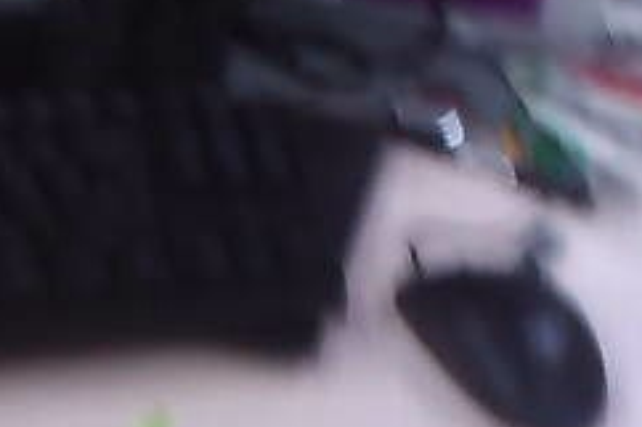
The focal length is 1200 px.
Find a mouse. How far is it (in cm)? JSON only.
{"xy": [510, 338], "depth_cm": 48.4}
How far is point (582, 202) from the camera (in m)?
0.640
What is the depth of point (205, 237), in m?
0.497
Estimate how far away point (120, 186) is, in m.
0.514
